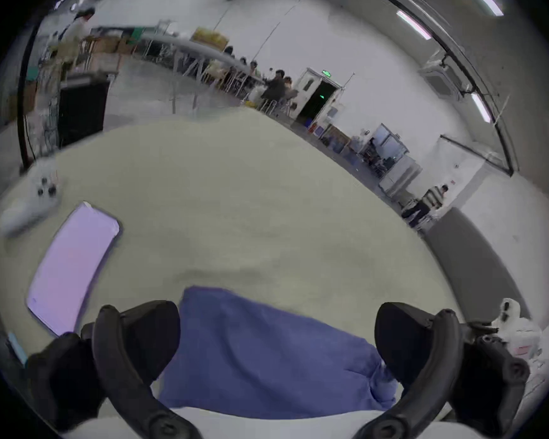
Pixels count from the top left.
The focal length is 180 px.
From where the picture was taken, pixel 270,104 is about 4.232 m away.
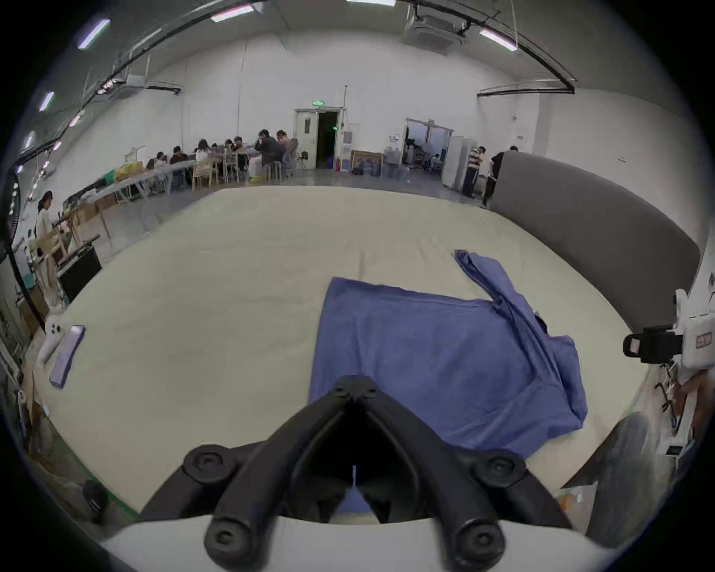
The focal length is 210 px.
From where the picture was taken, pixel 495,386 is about 0.240 m away.
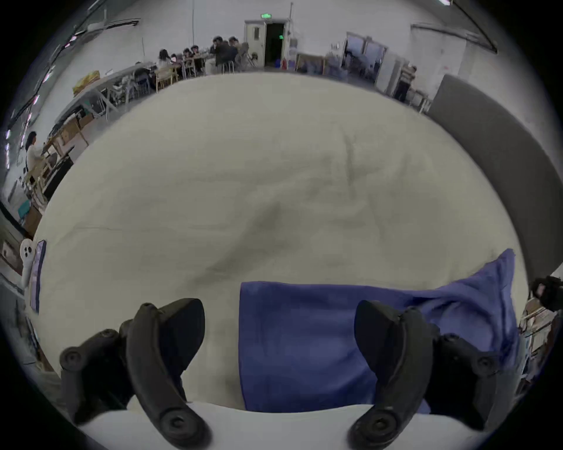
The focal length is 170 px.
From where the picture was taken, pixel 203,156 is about 0.210 m away.
